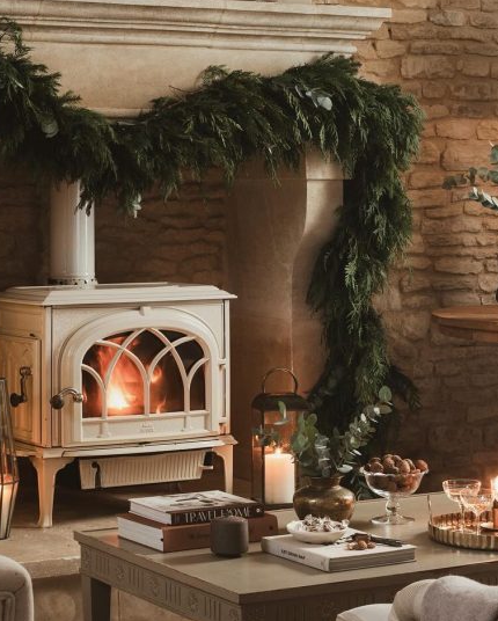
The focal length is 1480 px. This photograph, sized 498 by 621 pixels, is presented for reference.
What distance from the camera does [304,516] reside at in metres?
3.97

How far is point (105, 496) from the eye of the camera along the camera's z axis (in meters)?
5.57

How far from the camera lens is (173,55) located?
5.41 meters

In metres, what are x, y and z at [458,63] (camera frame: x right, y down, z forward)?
(0.91, -1.08, 6.57)

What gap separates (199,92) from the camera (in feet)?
17.7

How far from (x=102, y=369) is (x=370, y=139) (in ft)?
4.53

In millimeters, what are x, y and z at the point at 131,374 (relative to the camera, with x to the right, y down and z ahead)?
(-416, 228, 5215)

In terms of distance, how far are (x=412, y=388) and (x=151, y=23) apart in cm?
191

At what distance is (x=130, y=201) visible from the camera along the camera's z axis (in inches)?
205

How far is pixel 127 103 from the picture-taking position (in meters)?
5.34

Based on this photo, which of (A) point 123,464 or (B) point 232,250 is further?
(B) point 232,250

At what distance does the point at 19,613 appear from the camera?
2511mm

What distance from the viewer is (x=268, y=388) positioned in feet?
19.6

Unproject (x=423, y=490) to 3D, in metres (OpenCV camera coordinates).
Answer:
(0.74, 0.77, 6.31)

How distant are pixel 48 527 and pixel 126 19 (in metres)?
1.81

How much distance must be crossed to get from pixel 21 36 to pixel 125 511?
5.71 feet

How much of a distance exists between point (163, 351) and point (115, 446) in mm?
374

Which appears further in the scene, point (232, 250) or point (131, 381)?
point (232, 250)

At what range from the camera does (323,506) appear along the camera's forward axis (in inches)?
154

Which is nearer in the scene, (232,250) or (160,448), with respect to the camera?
(160,448)

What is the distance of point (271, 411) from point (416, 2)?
7.23 feet
